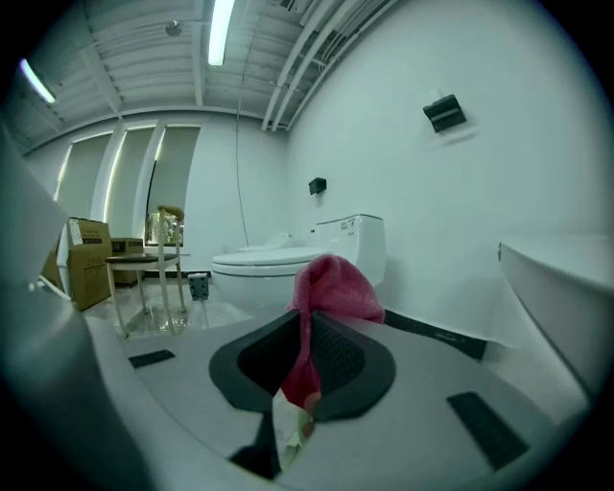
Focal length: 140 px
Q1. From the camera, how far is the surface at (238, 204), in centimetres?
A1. 194.9 centimetres

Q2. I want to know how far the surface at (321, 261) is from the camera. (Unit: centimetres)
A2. 11.4 centimetres

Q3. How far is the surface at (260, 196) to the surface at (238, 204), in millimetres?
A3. 356 millimetres

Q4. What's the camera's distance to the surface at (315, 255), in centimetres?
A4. 47.0 centimetres

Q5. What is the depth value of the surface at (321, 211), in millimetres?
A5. 1357 millimetres

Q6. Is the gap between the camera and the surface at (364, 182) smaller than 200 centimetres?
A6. Yep

